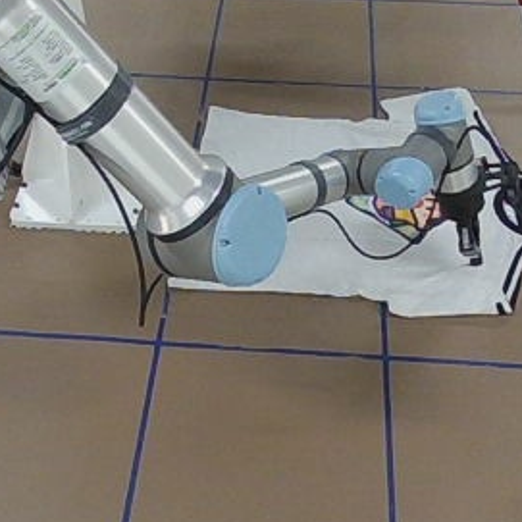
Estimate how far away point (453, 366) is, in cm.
123.1
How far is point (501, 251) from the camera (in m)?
1.383
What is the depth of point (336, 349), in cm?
125.3
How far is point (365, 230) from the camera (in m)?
1.408
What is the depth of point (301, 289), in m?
1.329
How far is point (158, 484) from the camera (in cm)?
110.1
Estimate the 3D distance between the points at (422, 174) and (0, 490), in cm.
79.7
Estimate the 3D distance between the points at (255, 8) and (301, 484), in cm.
139.4
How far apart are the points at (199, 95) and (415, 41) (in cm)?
58.8
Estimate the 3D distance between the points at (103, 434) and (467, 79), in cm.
124.7
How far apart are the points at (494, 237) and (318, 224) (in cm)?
34.9
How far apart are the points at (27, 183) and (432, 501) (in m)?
1.013
